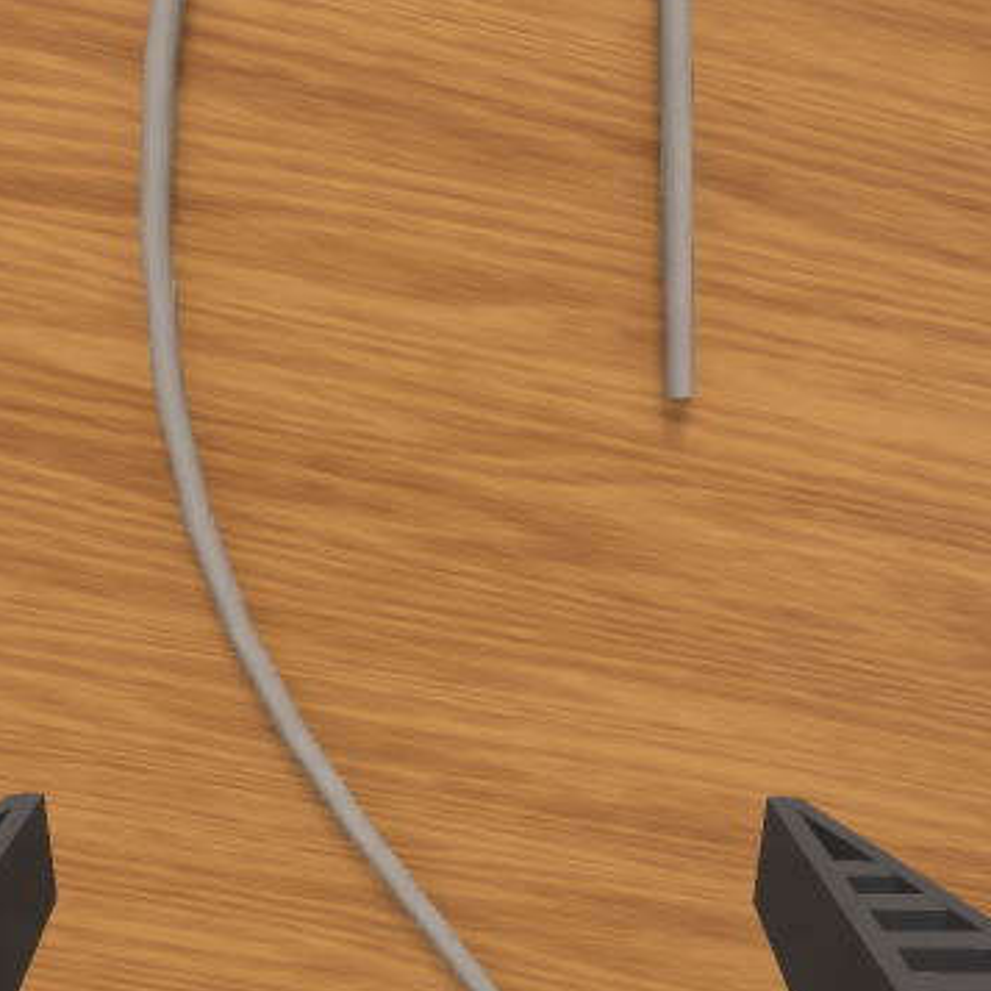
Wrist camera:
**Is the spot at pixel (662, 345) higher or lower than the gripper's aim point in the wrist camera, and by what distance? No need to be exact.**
0.05 metres up.

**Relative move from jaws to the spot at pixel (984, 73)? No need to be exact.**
0.09 metres right, 0.09 metres up, 0.08 metres forward.

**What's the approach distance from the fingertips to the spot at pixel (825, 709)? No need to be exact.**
0.07 metres.

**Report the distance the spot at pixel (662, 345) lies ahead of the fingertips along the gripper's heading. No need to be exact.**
0.08 metres.

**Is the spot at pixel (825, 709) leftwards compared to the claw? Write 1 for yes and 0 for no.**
0

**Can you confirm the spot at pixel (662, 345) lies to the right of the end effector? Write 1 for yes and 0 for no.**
1

